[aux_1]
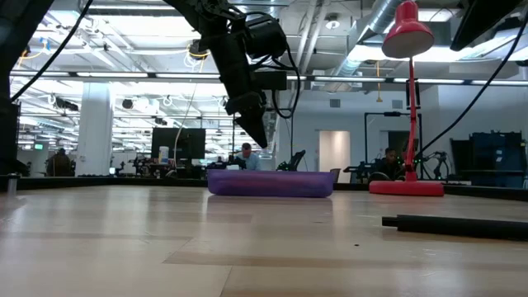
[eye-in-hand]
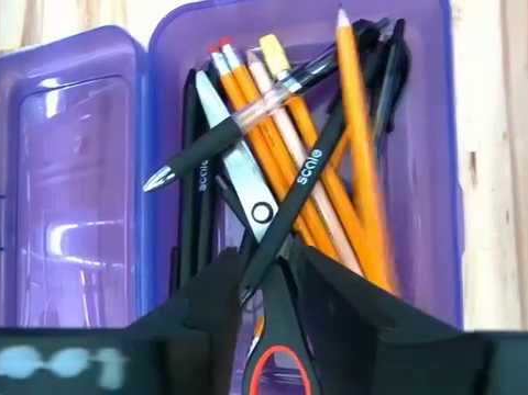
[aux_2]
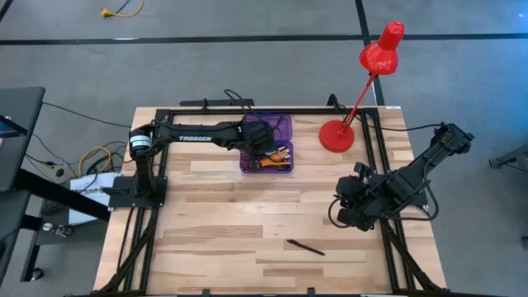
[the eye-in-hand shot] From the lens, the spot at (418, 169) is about 18.2 cm away.
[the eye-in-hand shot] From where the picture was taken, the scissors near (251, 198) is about 17.3 cm away.
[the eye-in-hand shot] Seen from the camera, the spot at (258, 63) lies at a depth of 18.5 cm.
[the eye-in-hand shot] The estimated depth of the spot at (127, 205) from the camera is 21.1 cm.
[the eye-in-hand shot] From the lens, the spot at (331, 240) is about 17.2 cm away.
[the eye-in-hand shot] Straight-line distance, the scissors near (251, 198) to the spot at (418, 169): 8.4 cm.
